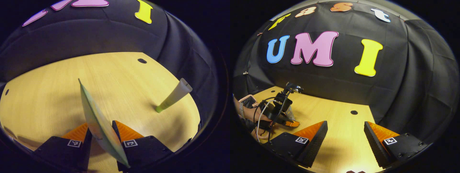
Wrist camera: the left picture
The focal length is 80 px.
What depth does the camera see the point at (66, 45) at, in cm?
Close to 24.6 cm.
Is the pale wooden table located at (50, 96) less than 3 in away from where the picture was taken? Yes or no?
no
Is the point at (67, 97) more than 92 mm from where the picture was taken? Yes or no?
yes
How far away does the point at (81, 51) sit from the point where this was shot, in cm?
About 32.2 cm from the camera.
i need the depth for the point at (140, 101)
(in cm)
The point at (140, 101) sits about 20.5 cm away.
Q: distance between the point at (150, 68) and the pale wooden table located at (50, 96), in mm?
Straight line: 431 mm.
